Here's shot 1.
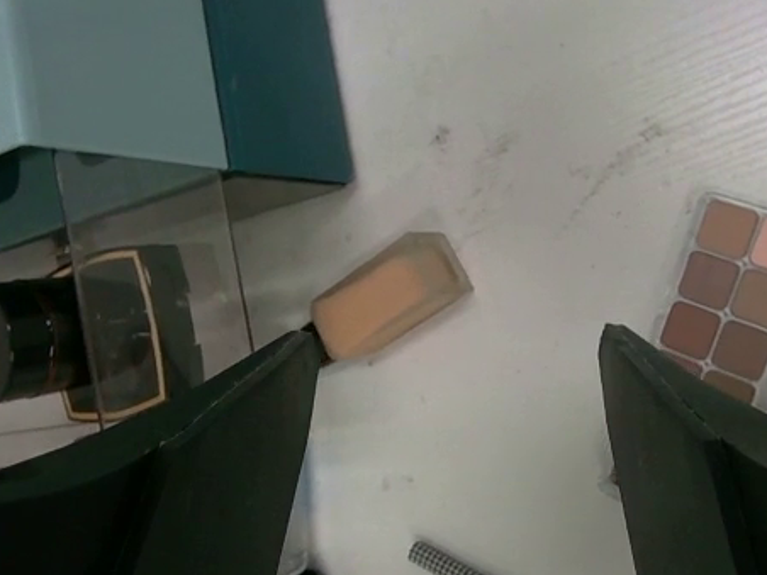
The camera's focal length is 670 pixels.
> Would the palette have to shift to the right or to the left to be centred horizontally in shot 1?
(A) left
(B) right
(A)
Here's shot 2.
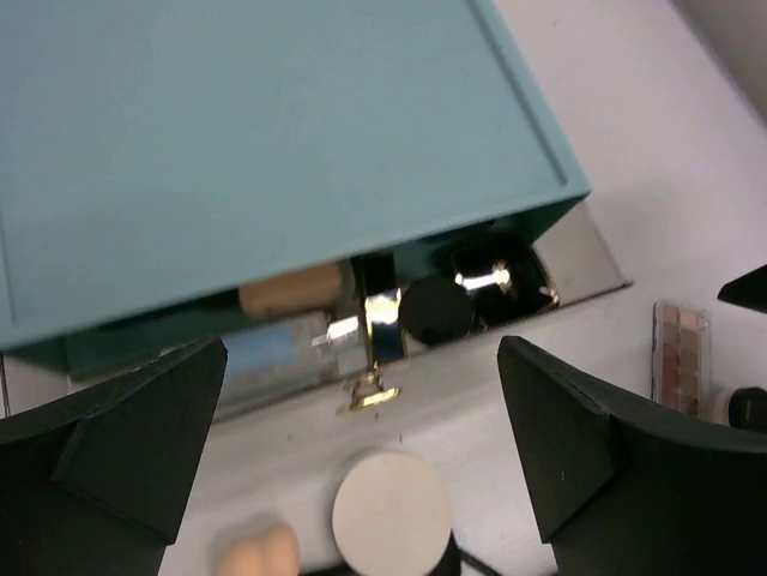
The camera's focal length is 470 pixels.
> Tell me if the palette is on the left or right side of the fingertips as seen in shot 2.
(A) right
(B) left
(A)
